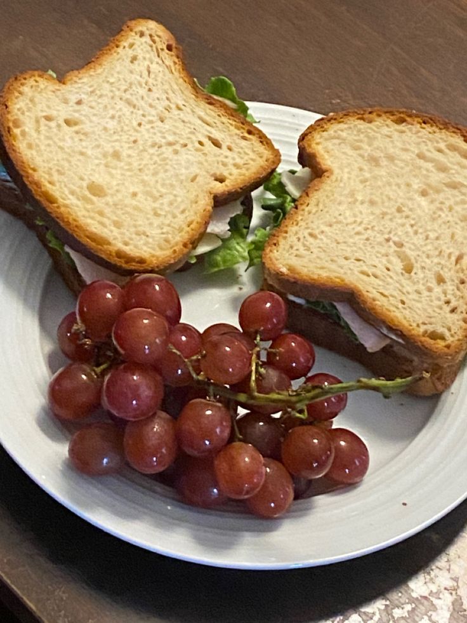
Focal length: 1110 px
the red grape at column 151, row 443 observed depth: 431 millimetres
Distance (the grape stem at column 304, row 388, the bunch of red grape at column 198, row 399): 42 millimetres
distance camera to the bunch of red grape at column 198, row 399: 436 millimetres
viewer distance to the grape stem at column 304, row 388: 428 millimetres
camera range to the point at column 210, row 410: 429 millimetres
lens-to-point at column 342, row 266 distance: 523 millimetres
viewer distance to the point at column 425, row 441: 489 millimetres
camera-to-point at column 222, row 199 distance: 545 millimetres
